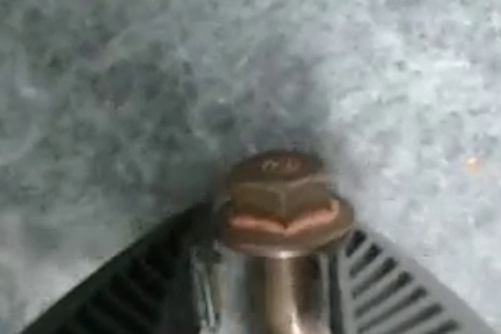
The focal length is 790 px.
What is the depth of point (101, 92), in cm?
11.7
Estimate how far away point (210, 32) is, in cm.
11.9
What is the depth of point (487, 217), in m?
0.132
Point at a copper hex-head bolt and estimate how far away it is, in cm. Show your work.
Location: (283, 211)
Edge pixels: (222, 204), (348, 204)
Span in the image = 348 - 222 = 126 px
Real span ≈ 1.8 cm
Distance = focal length × real span / span in the image = 790 × 1.8 / 126 = 11.3 cm
